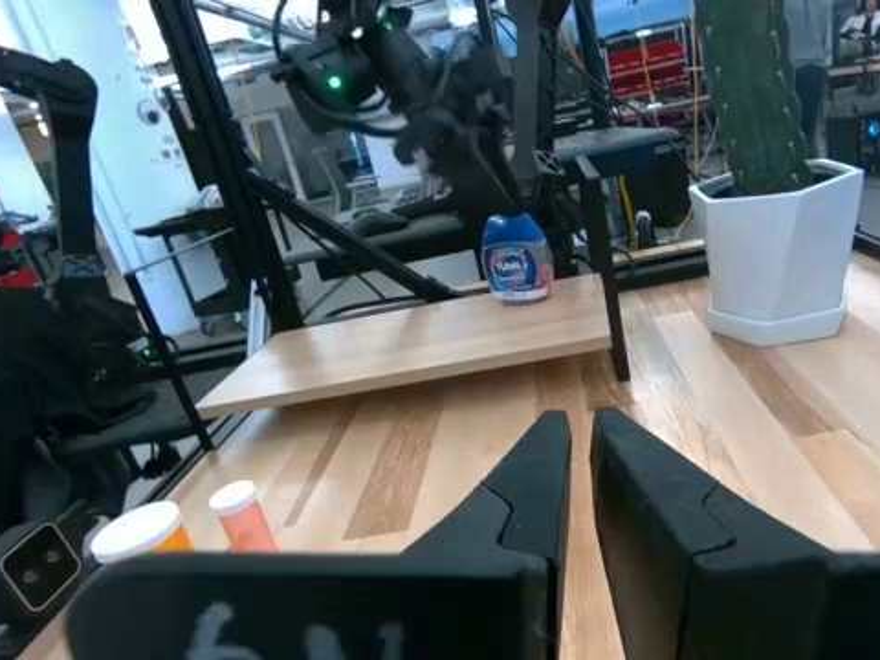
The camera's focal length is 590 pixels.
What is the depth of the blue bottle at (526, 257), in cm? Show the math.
True size ≈ 7.7 cm
Edge pixels: (483, 261), (551, 255)
Apparent size = √((551 − 483)² + (261 − 255)²) = 68 px
Distance = focal length × true size / apparent size = 590 × 7.7 / 68 = 66.8 cm
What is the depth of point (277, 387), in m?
0.595
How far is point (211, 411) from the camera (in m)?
0.587
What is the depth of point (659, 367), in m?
0.563
